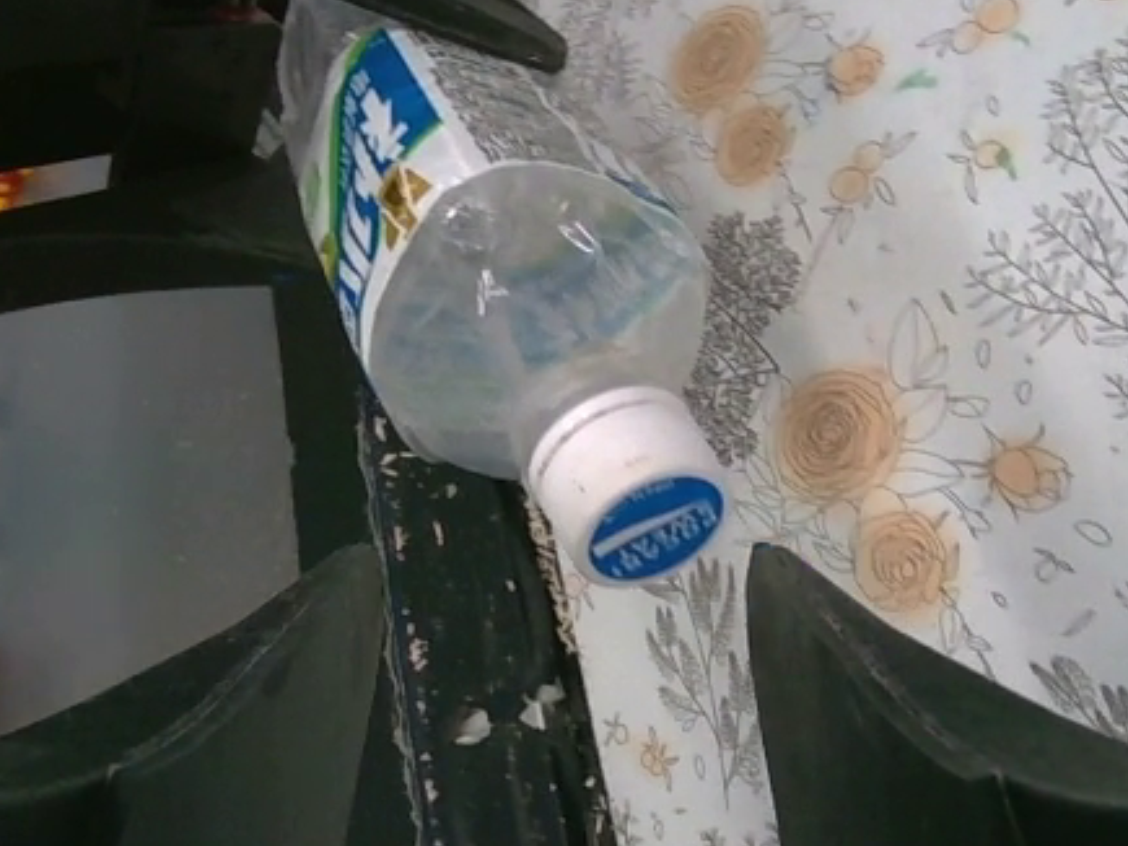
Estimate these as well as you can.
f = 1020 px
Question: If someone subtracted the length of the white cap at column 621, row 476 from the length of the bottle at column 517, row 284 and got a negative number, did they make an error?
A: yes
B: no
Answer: A

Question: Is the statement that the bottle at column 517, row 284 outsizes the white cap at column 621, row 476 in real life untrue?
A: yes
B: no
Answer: B

